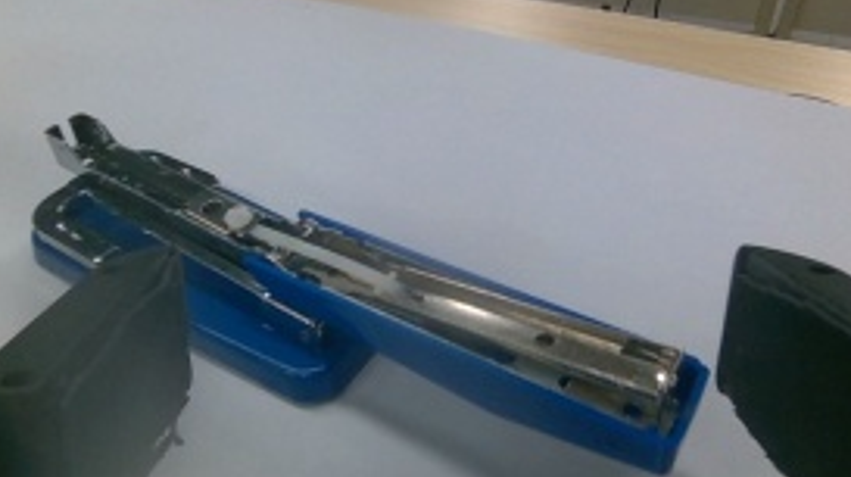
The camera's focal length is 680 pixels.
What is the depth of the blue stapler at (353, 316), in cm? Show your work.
Physical size ≈ 4.5 cm
Edges: (320, 400), (383, 241)
Size in the image = √((383 - 320)² + (400 - 241)²) = 171 px
Depth = focal length · physical size / size in the image = 680 · 4.5 / 171 = 17.9 cm
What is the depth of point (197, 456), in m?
0.172
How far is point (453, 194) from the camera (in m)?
0.248
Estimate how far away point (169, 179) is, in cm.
21.4
